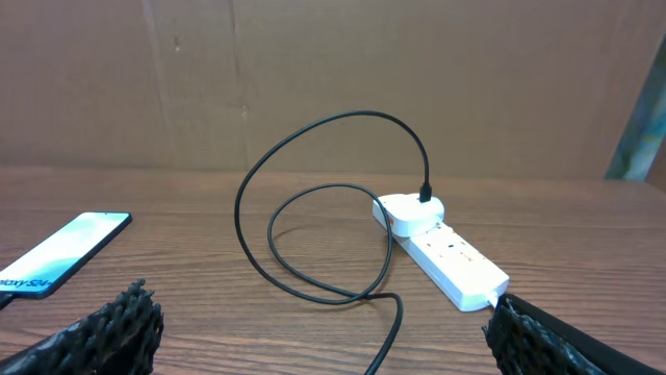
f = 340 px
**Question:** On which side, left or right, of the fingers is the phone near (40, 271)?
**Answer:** left

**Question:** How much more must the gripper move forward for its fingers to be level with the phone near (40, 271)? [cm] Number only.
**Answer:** 22.2

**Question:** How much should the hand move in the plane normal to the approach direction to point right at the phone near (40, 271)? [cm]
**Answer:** 32.1 to the left / 16.7 down

